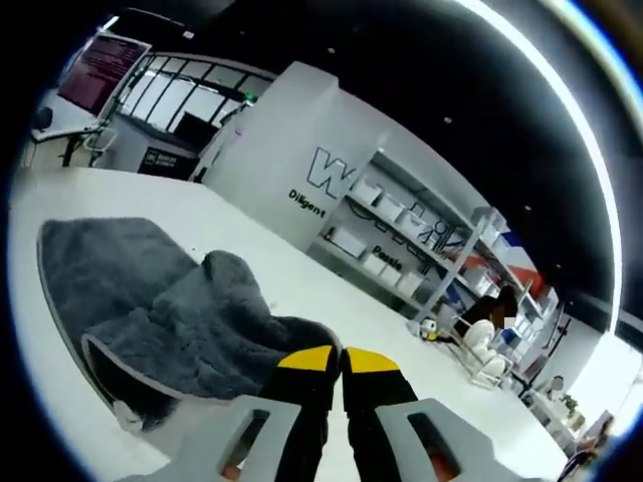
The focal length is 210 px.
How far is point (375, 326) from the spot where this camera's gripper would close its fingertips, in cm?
61.9

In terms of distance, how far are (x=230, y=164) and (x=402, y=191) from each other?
7.377 ft

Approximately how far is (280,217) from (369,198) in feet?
3.76

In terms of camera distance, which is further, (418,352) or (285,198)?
(285,198)

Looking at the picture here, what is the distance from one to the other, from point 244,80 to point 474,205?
4377mm

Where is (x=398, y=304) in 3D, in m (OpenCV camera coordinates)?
(0.879, 0.747, 2.771)

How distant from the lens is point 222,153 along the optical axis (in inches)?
86.18

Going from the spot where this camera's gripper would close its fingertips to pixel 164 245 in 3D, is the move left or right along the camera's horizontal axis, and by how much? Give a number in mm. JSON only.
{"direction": "left", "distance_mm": 359}

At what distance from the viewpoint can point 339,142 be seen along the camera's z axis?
2491 mm

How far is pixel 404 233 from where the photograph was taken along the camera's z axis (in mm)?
2173

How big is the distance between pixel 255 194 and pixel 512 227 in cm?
409.4

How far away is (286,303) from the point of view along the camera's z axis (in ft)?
1.60

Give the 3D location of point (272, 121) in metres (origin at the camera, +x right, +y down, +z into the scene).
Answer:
(-0.780, -1.643, 2.250)

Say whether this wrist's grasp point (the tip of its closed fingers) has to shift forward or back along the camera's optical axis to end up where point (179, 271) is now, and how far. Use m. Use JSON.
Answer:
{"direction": "forward", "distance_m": 0.182}

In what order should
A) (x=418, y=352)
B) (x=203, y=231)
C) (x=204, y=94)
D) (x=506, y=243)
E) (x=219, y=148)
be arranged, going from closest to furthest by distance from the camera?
(x=203, y=231) < (x=418, y=352) < (x=219, y=148) < (x=506, y=243) < (x=204, y=94)

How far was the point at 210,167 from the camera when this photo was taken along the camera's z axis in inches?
82.96

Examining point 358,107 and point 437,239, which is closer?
point 358,107

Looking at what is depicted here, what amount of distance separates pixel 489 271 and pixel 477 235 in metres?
1.29

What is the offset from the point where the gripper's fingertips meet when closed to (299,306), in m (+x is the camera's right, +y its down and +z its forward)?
(-0.097, 0.085, 0.387)

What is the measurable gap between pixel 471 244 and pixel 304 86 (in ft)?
9.39

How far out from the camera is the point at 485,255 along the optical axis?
2.54m

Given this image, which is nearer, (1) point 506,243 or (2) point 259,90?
(1) point 506,243

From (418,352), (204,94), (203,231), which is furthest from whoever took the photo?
(204,94)

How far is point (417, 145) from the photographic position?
2.53 m

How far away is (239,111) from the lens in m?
1.94

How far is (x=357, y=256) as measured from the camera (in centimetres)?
245.7

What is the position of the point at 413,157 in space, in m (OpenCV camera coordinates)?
(1.070, -1.266, 2.545)
